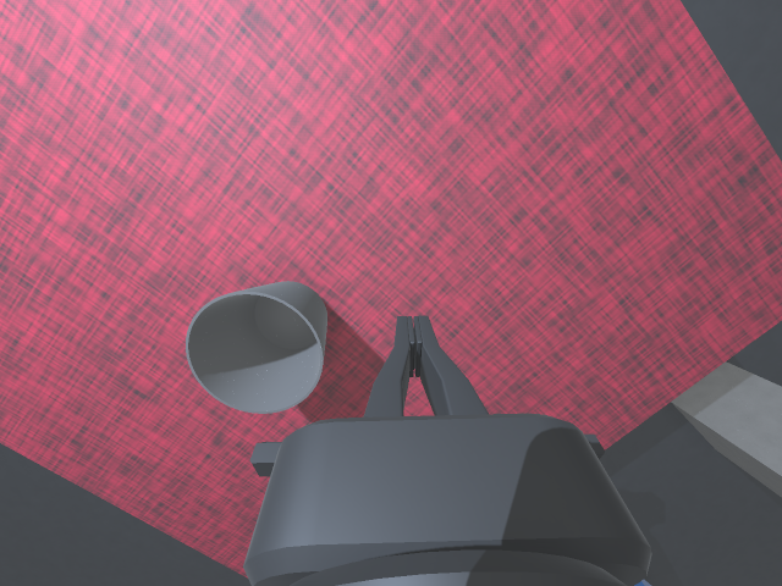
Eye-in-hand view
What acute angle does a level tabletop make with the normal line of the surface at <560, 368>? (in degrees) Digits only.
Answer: 90
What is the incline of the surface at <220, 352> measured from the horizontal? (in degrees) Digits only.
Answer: 81
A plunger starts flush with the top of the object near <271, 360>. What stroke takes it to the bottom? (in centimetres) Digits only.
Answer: 10.7
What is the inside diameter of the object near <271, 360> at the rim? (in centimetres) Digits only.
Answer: 12.6
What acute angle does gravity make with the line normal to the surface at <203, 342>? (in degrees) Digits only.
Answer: 82
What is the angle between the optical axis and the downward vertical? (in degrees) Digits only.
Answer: 16
